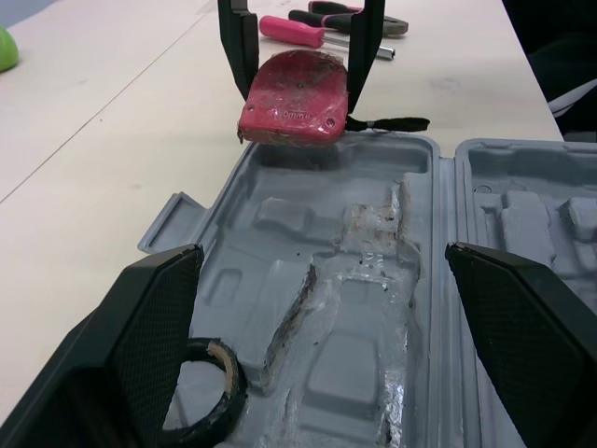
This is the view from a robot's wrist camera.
Which is nearer to the camera, would you say: point [295, 15] or the case at [373, 309]? Answer in a sentence. The nearer one is the case at [373, 309].
please estimate depth for point [496, 243]
A rough figure will do. Answer in a sentence. That's 0.18m.
Could you estimate how far point [374, 355] is from the camera? A rough figure will do. Answer in a sentence. Its depth is about 0.15m.
Tell me which of point [512, 154] and point [564, 250] is more distant from the lens. Answer in a sentence. It would be point [512, 154].
Could you check if point [53, 158] is closer to the camera than 0.8m? Yes.
